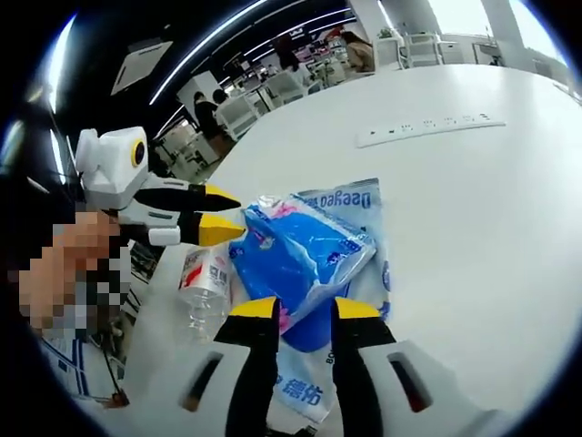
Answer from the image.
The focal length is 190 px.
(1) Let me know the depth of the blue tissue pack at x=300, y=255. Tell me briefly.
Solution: Approximately 14.1 cm.
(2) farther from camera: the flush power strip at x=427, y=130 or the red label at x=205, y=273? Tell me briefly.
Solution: It would be the flush power strip.
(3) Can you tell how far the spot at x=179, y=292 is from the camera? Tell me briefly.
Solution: 15.7 cm, roughly.
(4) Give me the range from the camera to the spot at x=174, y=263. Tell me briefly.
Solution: The depth is 31.1 cm.
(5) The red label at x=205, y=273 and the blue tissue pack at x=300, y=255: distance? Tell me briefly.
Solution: My estimate is 10.5 cm.
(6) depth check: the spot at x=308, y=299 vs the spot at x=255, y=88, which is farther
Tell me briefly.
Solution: The spot at x=255, y=88 is more distant.
